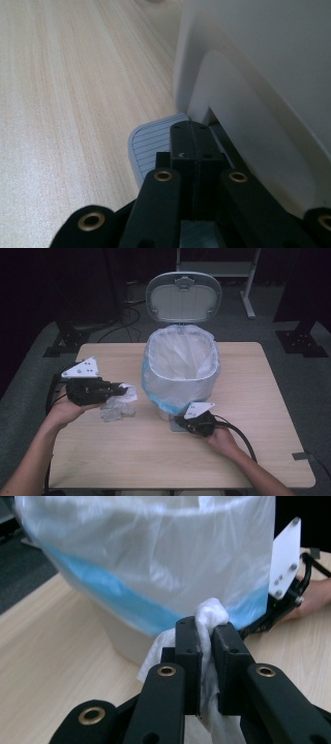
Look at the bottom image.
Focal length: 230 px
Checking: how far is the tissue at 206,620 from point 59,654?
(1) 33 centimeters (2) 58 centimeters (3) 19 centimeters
1

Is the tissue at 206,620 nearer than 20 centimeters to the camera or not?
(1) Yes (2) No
1

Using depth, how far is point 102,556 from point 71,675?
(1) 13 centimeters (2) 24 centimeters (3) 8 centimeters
2

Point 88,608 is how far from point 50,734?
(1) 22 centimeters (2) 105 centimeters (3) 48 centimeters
1

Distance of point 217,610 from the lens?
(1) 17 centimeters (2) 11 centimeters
2

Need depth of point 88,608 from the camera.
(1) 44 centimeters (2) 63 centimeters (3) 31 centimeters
1

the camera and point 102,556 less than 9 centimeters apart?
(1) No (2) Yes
1

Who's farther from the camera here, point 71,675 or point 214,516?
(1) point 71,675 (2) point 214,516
1

